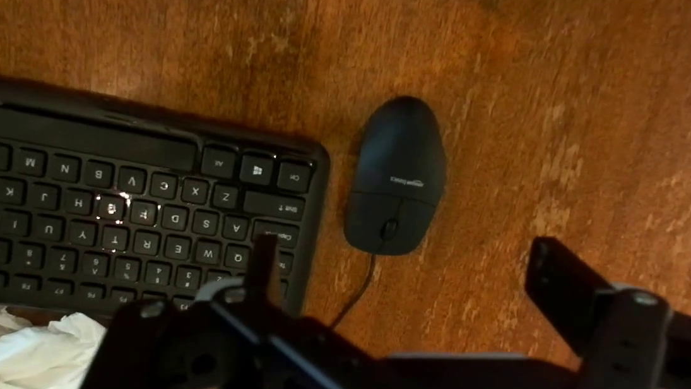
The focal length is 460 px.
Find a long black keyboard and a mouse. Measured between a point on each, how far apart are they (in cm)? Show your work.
Long black keyboard: pixel (109, 188), depth ≈ 27.8 cm
Mouse: pixel (402, 163), depth ≈ 28.7 cm
Gap across the image ≈ 17.9 cm
Depth gap = 28.7 − 27.8 = 0.9 cm
Straight-line distance = √(gap across the image² + depth gap²) = √(17.9² + 0.9²) = 17.9 cm
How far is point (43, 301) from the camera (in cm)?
28.7
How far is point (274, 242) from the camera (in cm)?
14.9
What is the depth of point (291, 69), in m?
0.29
